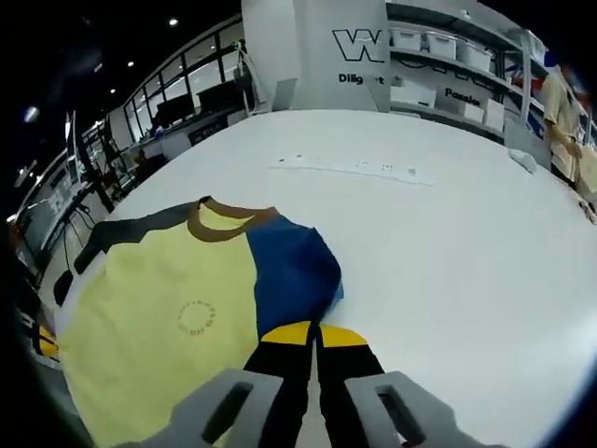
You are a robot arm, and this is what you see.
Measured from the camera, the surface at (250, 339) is 12.8 cm away.
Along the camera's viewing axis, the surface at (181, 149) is 167.5 cm out.
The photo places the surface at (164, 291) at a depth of 16.3 cm.
